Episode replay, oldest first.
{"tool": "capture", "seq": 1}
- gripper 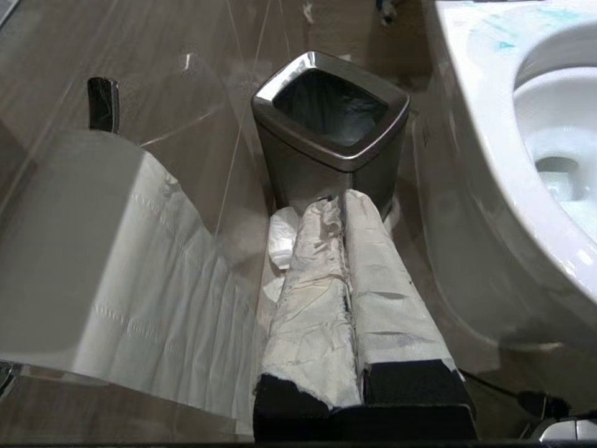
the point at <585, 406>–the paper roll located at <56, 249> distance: 0.856 meters
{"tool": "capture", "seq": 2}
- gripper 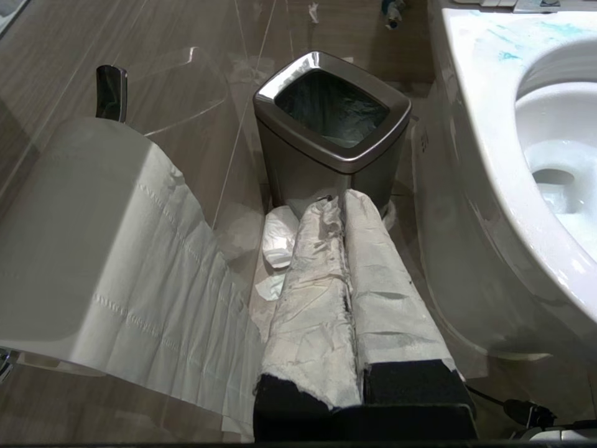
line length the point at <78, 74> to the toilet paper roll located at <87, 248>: 0.158 meters
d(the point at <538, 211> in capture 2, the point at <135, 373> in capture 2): 0.366 meters
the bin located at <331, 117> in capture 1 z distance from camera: 0.740 meters
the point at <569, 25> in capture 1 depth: 0.487 meters
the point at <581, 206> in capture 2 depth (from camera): 0.583 meters
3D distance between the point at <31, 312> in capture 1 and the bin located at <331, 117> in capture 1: 0.649 meters
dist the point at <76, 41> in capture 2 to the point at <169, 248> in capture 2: 0.159 meters
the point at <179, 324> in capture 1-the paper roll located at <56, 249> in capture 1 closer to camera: The paper roll located at <56, 249> in capture 1
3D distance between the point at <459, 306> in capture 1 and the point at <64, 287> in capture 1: 0.738 meters
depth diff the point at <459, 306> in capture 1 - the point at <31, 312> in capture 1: 0.613 meters
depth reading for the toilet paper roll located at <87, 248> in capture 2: 0.166 meters
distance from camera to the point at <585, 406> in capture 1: 0.695 meters
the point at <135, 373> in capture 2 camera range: 0.186 meters
